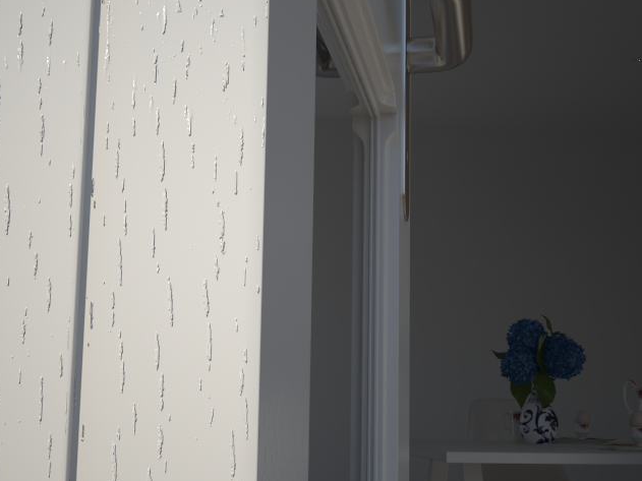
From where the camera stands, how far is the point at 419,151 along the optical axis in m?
5.78

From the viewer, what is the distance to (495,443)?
2.59m

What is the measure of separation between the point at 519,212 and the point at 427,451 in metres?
3.82

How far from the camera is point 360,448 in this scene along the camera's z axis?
0.69m

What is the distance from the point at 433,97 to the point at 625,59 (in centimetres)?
109

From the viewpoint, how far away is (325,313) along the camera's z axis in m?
5.49

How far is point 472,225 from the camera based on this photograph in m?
5.75

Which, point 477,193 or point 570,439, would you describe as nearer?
point 570,439

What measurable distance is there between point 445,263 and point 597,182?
118 cm

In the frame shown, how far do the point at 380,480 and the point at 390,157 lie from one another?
26 cm

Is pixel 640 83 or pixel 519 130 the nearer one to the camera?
pixel 640 83

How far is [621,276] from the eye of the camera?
585cm

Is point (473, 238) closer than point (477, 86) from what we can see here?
No

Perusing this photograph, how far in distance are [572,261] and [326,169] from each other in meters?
1.69

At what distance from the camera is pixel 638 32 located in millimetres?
4413

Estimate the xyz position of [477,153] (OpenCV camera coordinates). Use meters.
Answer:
(1.00, -0.56, 5.84)

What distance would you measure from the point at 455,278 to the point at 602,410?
4.11ft

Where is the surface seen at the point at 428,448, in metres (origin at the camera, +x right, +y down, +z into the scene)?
(0.26, 0.51, 2.19)

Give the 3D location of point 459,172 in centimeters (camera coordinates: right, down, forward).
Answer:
(88, -43, 580)

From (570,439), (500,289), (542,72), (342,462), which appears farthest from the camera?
(500,289)

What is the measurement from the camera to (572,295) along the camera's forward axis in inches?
227

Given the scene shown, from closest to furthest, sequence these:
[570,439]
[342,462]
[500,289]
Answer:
[570,439] → [342,462] → [500,289]

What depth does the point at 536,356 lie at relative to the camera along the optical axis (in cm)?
248
